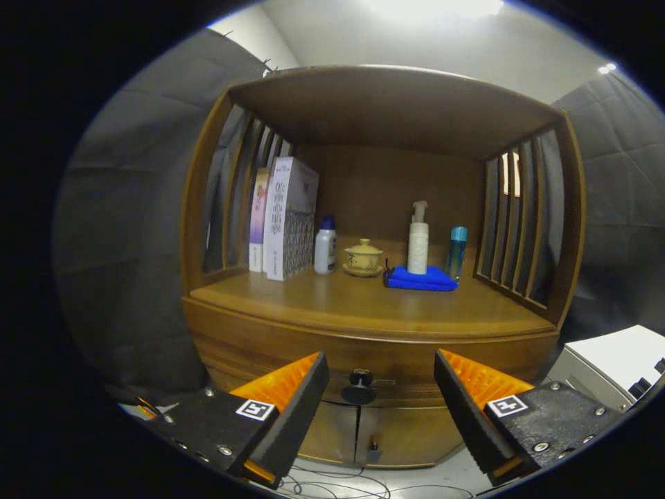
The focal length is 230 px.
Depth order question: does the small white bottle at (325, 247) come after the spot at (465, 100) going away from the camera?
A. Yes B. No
A. Yes
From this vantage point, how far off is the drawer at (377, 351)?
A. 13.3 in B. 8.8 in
B. 8.8 in
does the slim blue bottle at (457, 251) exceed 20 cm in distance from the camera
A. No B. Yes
B. Yes
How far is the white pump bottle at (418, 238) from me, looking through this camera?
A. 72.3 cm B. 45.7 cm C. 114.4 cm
B. 45.7 cm
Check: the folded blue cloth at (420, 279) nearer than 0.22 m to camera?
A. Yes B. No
B. No
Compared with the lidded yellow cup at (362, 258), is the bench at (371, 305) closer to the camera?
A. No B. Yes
B. Yes
